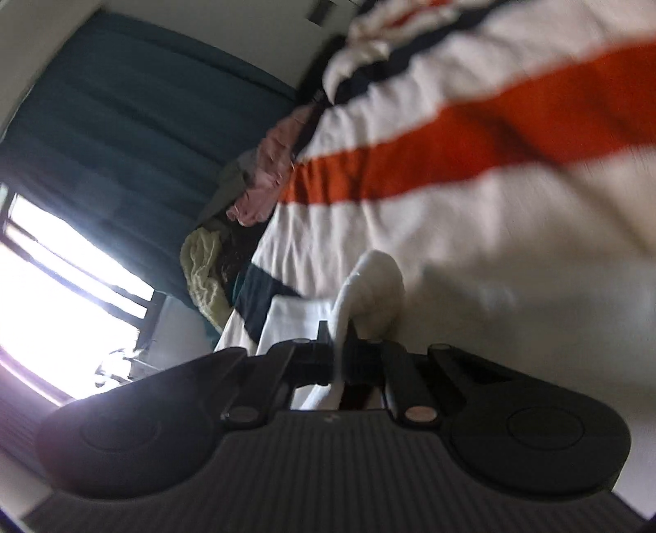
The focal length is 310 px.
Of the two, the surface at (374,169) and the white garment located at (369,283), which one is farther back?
the surface at (374,169)
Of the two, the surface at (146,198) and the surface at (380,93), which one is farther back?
the surface at (146,198)
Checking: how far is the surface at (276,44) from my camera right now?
1.37 m
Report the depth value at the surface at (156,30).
1.35 m
